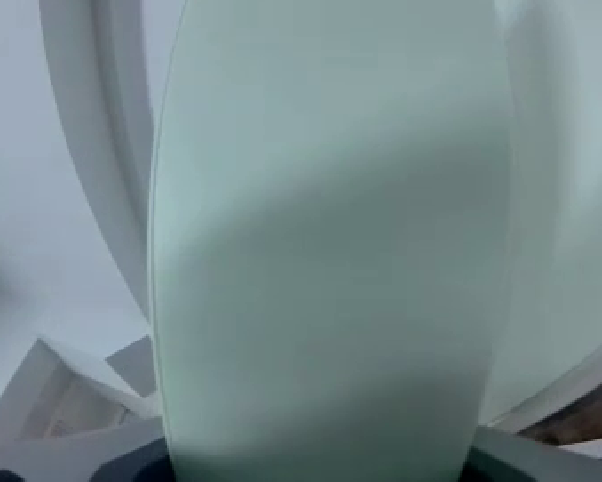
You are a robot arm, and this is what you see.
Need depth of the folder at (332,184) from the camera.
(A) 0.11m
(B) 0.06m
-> (B) 0.06m
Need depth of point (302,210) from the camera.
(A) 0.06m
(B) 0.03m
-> (A) 0.06m
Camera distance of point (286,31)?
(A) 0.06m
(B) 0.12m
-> (A) 0.06m
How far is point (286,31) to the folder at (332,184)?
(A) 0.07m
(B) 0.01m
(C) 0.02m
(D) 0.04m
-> (D) 0.04m
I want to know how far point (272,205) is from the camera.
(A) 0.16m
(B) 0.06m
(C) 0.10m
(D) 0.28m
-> (B) 0.06m
